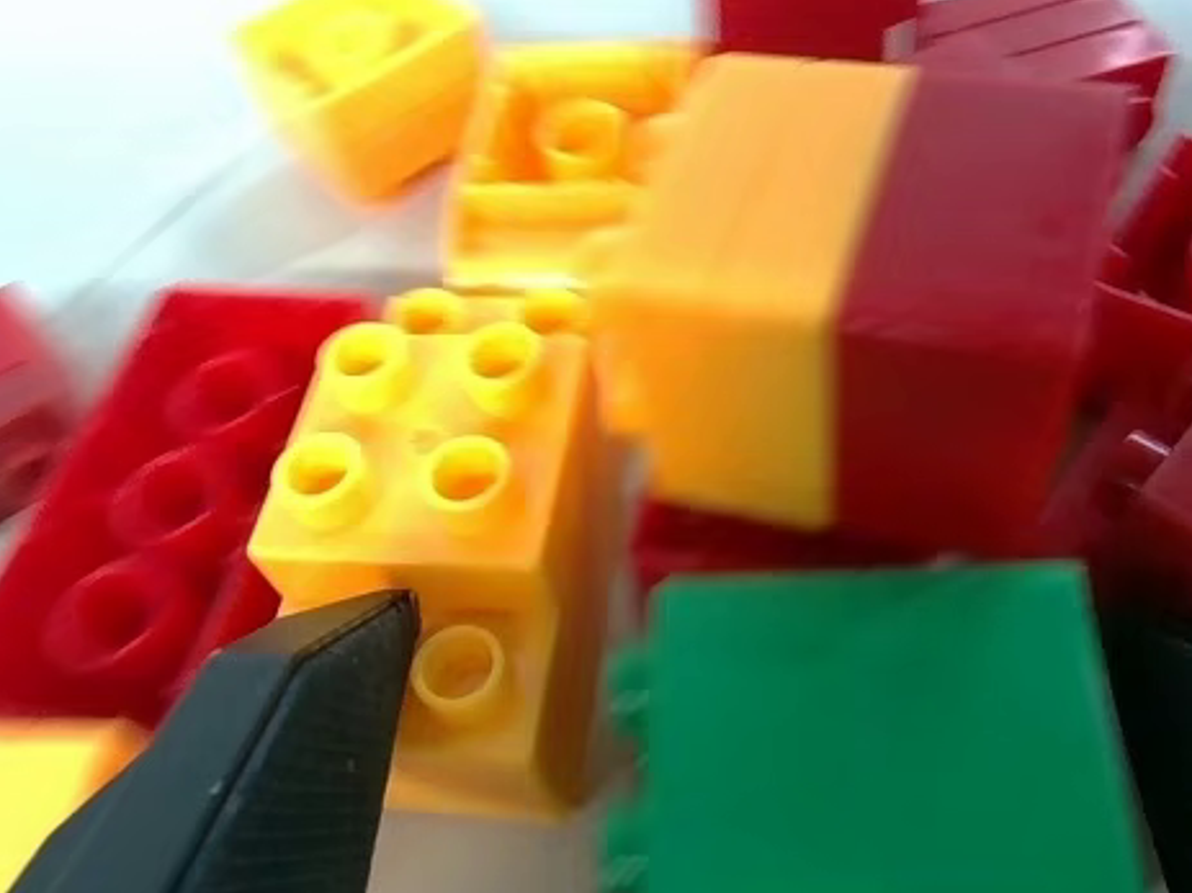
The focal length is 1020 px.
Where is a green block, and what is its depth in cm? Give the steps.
Location: (881, 796)
Endpoints: (638, 790), (1124, 770)
Size in the image = √((1124 − 638)² + (790 − 770)²) = 486 px
Real size ≈ 3.9 cm
Depth = focal length × real size / size in the image = 1020 × 3.9 / 486 = 8.2 cm
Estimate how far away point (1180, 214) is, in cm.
12.9
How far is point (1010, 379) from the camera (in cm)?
7.9
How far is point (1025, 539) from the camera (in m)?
0.094
